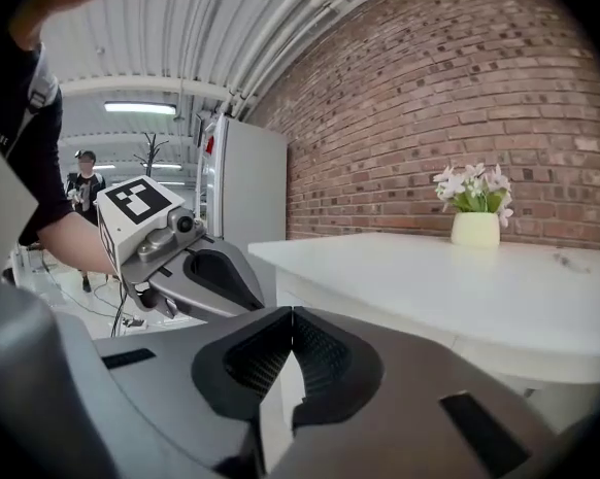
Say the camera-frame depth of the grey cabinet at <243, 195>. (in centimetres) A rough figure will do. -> 101 centimetres
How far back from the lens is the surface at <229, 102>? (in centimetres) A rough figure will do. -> 170 centimetres
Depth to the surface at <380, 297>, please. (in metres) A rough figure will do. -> 0.13 metres
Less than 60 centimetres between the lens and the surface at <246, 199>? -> no
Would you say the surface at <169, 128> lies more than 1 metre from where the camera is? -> yes
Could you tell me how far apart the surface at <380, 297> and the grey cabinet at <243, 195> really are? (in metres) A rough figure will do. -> 1.06 metres
